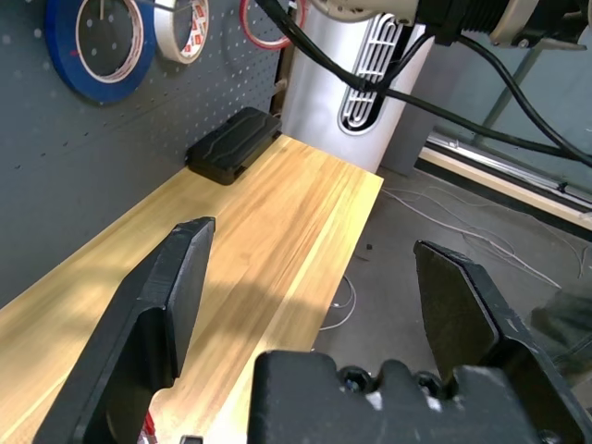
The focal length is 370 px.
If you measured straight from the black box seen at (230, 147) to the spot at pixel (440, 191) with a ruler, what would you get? 1.570 m or so.
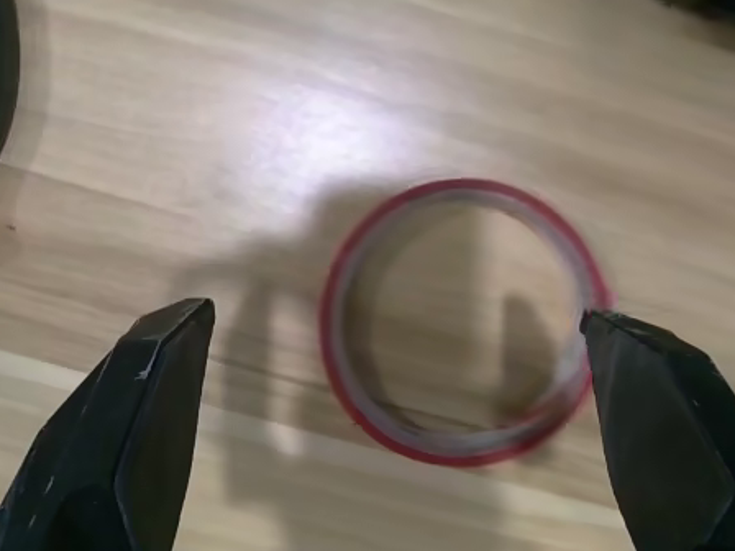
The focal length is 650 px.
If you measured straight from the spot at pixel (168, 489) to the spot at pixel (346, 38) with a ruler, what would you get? 0.150 m or so.
